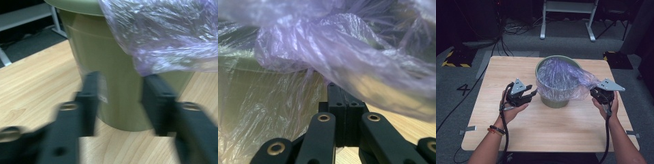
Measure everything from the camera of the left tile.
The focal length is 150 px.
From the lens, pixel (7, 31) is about 175 centimetres away.
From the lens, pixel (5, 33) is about 175 centimetres away.
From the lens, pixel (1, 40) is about 175 centimetres away.
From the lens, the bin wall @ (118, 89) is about 18 centimetres away.
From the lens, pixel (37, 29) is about 201 centimetres away.
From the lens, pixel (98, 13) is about 10 centimetres away.
